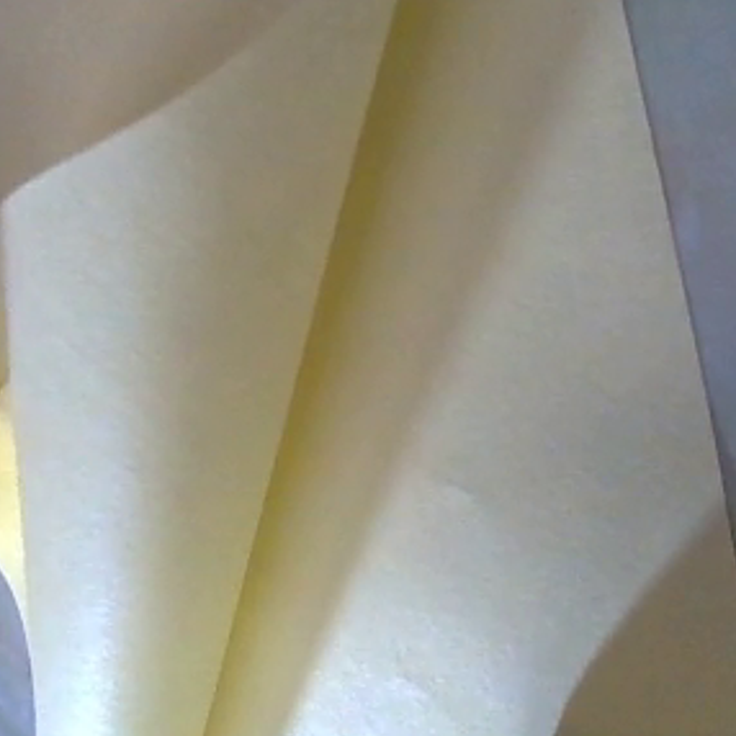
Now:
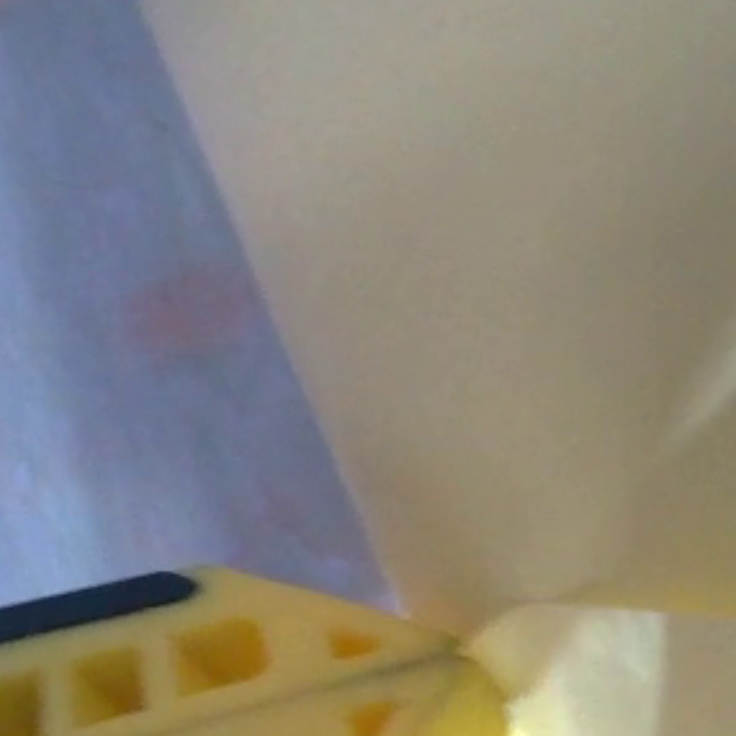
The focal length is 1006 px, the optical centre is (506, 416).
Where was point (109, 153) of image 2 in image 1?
out of view
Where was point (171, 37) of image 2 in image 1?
out of view
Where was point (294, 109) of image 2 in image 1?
out of view
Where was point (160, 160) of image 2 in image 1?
out of view
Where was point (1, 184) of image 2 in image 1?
out of view
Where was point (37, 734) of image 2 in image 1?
out of view
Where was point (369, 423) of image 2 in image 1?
out of view
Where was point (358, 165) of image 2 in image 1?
out of view
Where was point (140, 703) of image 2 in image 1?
out of view
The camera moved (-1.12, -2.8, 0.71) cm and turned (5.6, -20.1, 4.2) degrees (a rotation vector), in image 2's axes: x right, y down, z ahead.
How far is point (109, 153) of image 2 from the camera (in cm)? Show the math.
Same point in image 1: out of view, so can't triangulate
Estimated depth ≈ 16.6 cm
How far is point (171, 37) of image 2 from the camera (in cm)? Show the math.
Same point in image 1: out of view, so can't triangulate
Estimated depth ≈ 13.4 cm
